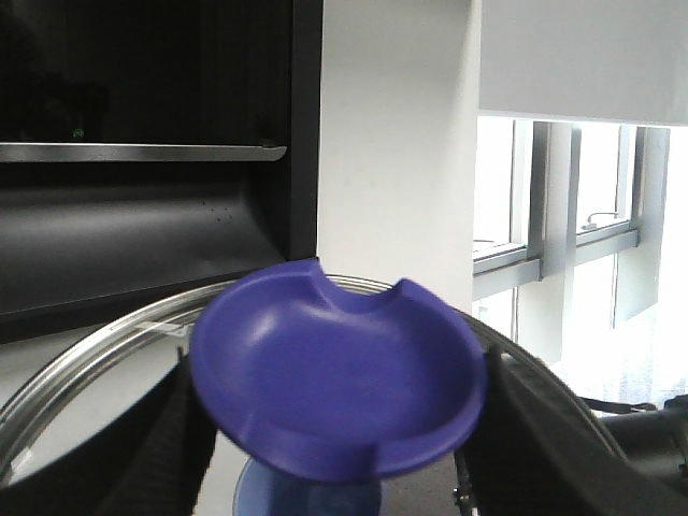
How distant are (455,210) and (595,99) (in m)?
0.812

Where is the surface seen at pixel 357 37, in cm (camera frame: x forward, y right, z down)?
(60.4, 1.5, -22.6)

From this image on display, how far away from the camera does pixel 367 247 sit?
0.659m

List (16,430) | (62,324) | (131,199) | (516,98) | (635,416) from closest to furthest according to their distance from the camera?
(16,430)
(635,416)
(62,324)
(131,199)
(516,98)

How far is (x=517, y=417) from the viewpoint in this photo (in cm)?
8.8

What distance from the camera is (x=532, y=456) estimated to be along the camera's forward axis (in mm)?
82

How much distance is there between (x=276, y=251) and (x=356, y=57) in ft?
0.842

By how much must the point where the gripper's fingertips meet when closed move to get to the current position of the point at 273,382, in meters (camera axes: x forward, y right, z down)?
(-0.007, -0.014, -0.003)

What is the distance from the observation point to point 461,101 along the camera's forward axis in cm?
75.5

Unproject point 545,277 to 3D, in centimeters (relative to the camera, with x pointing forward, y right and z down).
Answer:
(170.7, 64.4, 13.2)

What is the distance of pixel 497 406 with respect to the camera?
9.6 centimetres

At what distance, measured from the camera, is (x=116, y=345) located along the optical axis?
166mm

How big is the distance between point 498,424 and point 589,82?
4.652 feet

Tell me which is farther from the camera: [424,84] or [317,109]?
[424,84]

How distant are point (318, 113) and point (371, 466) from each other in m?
0.421

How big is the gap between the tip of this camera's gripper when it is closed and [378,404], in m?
0.011

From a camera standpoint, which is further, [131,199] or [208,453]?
[131,199]

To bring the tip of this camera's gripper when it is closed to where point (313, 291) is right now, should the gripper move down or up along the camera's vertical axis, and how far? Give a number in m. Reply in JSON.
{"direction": "up", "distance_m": 0.020}

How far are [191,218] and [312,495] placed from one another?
340 millimetres

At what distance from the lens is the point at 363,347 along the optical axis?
119mm

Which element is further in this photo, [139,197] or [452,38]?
[452,38]

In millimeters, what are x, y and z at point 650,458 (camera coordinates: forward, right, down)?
(261, 150, 108)

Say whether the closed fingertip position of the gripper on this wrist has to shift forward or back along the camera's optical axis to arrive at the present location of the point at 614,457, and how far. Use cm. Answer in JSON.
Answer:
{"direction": "back", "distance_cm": 3.8}

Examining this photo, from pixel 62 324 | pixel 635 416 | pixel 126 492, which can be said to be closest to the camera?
pixel 126 492

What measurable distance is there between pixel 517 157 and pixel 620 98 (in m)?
0.313

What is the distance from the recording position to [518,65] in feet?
3.573

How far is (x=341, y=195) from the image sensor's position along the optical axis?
24.34 inches
